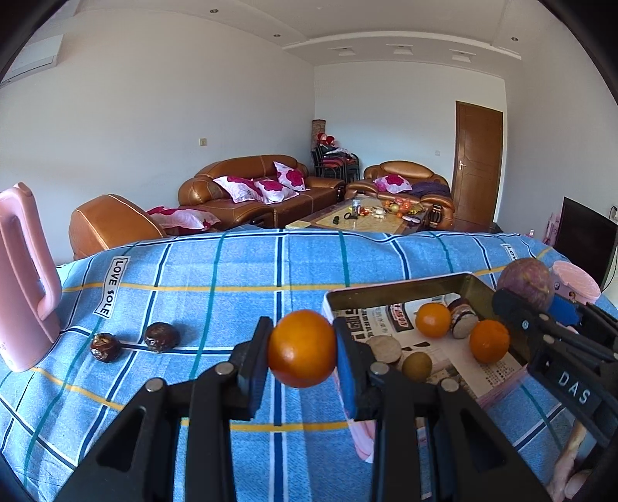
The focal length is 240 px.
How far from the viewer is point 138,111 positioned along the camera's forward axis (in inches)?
57.17

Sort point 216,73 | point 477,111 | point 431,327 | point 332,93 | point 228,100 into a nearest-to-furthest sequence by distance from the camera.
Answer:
1. point 431,327
2. point 216,73
3. point 228,100
4. point 477,111
5. point 332,93

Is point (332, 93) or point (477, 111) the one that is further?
point (332, 93)

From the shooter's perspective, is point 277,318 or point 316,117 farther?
point 316,117

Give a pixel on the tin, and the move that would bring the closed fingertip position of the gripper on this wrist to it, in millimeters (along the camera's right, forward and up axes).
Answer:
[402, 292], offset (111, 113, 4)

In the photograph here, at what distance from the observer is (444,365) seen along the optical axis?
18.0cm

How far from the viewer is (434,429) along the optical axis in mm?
52

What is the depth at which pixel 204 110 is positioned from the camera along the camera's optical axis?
209.3 centimetres

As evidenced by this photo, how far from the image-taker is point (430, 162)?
130.99 inches

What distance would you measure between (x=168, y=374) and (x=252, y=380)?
0.159m

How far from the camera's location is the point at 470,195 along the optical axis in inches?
126.35

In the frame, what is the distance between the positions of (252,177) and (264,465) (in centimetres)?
278.5

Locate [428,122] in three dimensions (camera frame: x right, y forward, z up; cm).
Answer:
(214.2, 305.4, 239.7)

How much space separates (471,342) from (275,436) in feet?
0.652

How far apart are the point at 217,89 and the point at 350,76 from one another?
2.616 metres

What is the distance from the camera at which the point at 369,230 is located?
1446mm

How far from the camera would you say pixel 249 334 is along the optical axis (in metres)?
0.227

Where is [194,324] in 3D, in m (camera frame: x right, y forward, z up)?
(-0.117, 0.233, -0.066)
